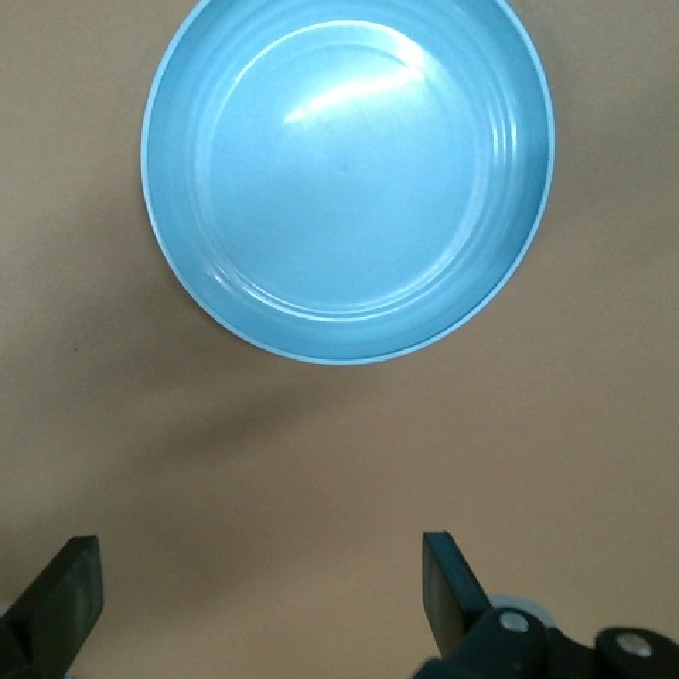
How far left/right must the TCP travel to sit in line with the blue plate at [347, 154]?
Best guess: 3.7 cm right.
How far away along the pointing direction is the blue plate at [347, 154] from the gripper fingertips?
I'd say 13.3 cm.
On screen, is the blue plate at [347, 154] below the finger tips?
No.
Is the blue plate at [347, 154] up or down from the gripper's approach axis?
Shift up.
